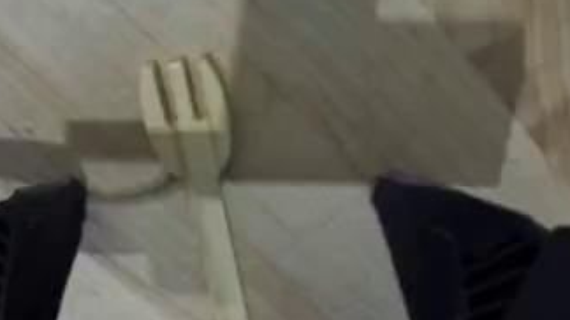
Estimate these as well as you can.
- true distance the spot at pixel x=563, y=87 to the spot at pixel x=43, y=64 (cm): 15
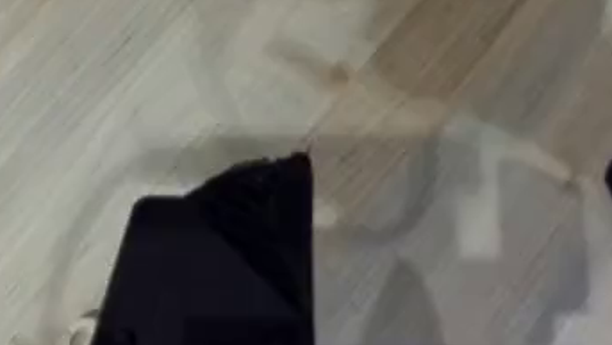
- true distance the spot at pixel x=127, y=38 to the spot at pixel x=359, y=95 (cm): 12
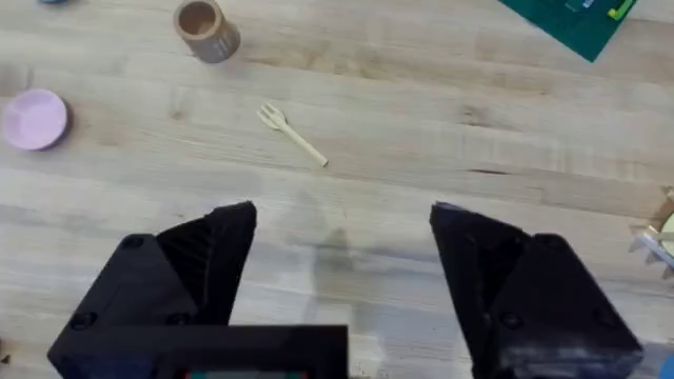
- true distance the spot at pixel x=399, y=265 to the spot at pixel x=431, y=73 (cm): 26
